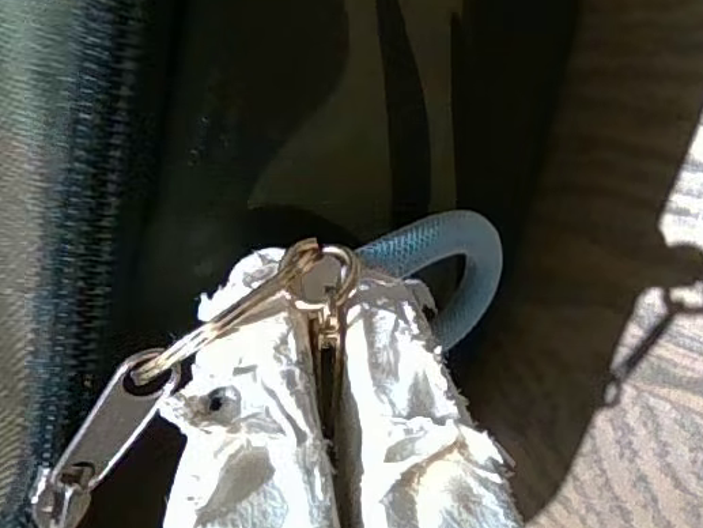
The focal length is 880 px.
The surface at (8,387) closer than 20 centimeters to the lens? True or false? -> true
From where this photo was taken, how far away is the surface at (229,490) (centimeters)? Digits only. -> 8.6
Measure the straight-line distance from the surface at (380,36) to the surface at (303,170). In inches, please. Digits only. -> 1.2
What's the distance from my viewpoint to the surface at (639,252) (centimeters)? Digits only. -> 24.3
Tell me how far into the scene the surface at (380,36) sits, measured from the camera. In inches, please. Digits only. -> 6.4
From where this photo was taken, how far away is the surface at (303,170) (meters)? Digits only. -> 0.154
